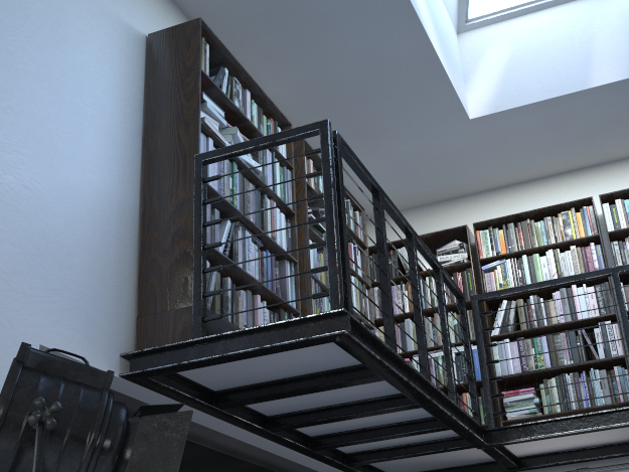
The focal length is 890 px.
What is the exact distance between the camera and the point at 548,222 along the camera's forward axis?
6156 millimetres

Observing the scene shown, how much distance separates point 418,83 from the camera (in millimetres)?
5430

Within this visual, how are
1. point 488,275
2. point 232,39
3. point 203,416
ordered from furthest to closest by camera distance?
1. point 488,275
2. point 232,39
3. point 203,416

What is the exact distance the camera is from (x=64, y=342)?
325 centimetres

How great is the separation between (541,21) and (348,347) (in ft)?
11.3

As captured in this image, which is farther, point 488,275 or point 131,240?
point 488,275

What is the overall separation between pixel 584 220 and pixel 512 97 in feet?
3.35

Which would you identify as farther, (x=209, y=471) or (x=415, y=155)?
(x=415, y=155)

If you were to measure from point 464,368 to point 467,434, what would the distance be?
1.24 meters

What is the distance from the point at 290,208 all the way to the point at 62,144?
1538 millimetres

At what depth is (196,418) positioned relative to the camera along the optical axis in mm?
4124

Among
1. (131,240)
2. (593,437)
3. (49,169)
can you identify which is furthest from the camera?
(593,437)

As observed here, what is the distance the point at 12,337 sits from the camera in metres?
3.00

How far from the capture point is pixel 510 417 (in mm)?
5724

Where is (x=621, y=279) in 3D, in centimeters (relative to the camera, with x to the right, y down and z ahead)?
(208, 29, 593)

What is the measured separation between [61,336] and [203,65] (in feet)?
5.25

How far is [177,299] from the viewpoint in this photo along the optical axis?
3.65m

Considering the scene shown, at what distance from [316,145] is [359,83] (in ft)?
2.46

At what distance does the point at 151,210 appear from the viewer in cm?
389

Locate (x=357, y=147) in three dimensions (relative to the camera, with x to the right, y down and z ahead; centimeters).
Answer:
(30, -60, 608)

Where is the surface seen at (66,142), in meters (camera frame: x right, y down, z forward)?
(-0.96, -0.36, 3.53)

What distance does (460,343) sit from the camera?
6065 mm

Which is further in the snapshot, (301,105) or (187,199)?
(301,105)
